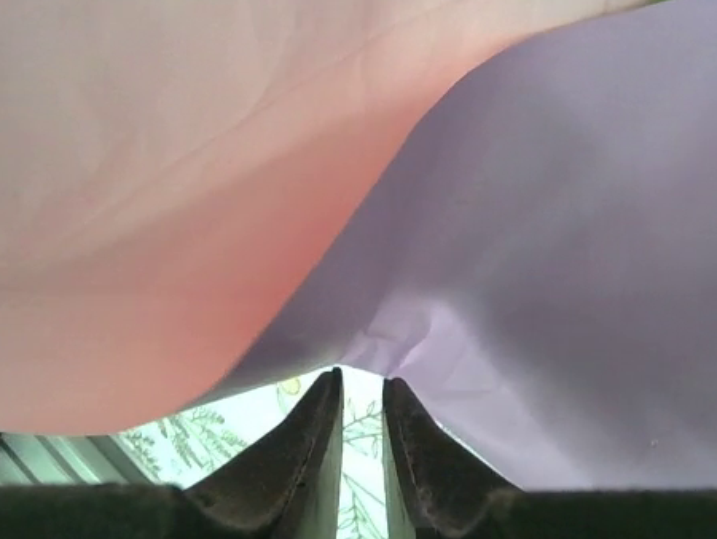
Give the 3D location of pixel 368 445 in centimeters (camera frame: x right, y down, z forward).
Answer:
(0.3, 5.8, 20.3)

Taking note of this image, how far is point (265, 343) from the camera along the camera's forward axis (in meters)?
0.192

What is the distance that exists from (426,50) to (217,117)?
0.241 feet

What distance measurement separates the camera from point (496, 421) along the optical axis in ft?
0.541

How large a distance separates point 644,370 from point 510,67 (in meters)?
0.079

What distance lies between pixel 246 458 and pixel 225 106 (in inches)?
5.38

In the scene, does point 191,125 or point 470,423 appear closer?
point 470,423

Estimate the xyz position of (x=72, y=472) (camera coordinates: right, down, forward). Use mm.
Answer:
(-138, 98, 297)

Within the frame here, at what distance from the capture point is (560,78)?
144 millimetres

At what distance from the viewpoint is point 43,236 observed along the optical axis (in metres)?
0.251

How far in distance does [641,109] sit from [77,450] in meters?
0.273

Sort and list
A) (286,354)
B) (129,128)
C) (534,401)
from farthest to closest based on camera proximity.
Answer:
(129,128), (286,354), (534,401)

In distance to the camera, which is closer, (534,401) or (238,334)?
(534,401)

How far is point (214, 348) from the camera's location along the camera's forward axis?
205mm

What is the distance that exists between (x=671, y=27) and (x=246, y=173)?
0.404ft

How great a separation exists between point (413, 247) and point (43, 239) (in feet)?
0.532

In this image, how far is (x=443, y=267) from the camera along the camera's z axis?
0.547 feet

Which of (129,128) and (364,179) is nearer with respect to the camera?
(364,179)

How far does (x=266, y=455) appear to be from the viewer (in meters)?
0.093

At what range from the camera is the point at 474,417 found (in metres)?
0.167

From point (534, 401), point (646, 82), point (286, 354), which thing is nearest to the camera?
point (646, 82)

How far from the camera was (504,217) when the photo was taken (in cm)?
15.7

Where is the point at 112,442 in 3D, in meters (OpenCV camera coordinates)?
(-0.109, 0.076, 0.273)
